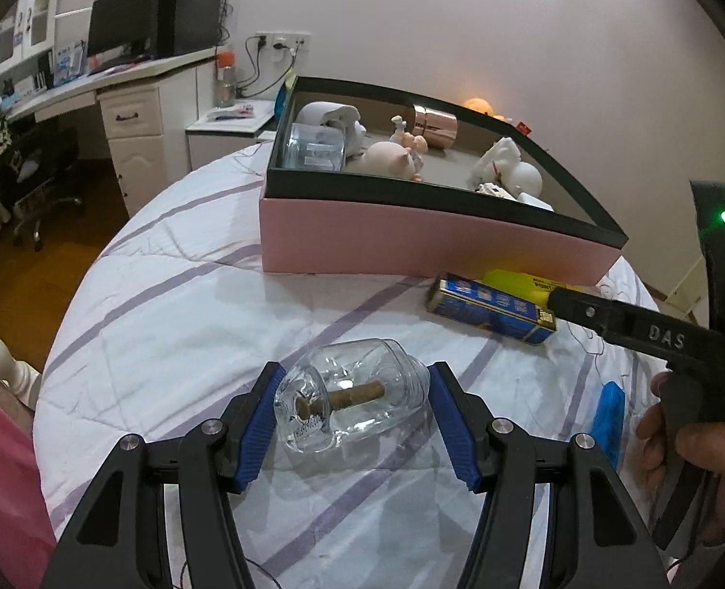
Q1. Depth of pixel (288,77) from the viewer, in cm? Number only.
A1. 90.4

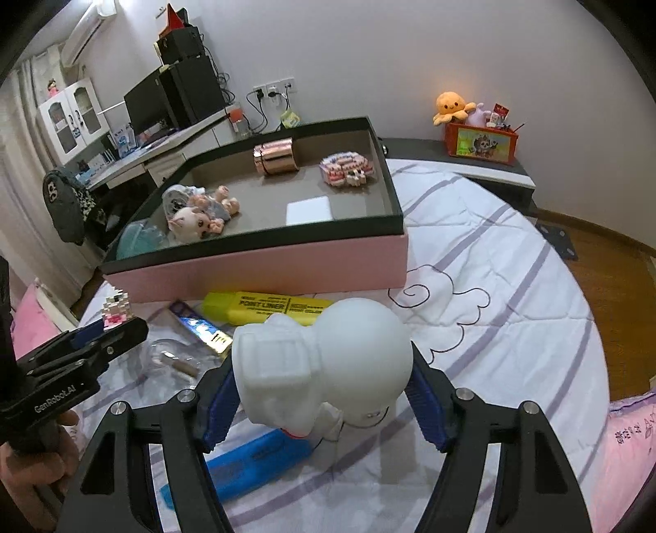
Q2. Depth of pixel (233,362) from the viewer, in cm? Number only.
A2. 7.8

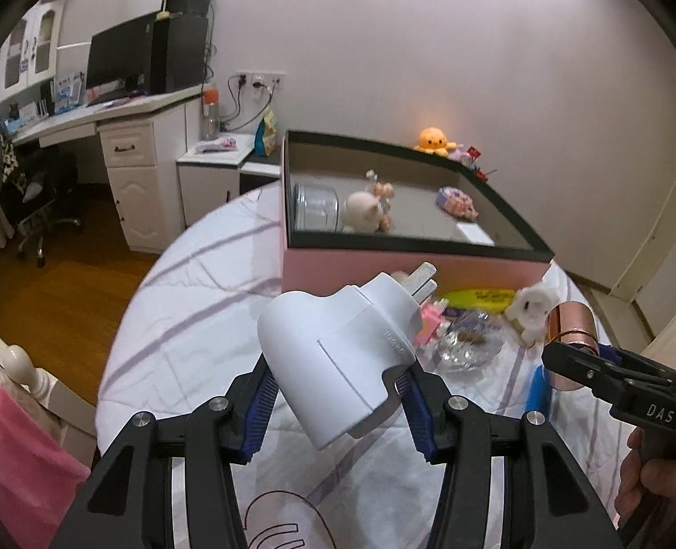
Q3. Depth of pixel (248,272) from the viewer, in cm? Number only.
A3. 20.5

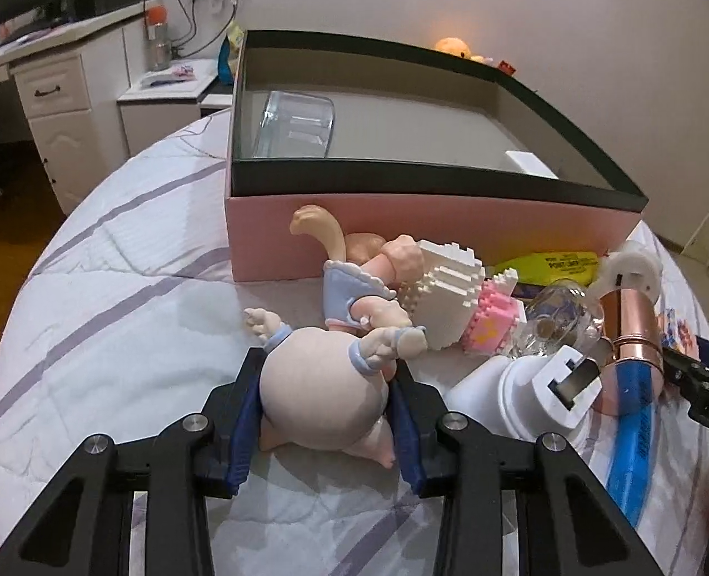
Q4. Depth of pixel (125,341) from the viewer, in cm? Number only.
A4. 10.9

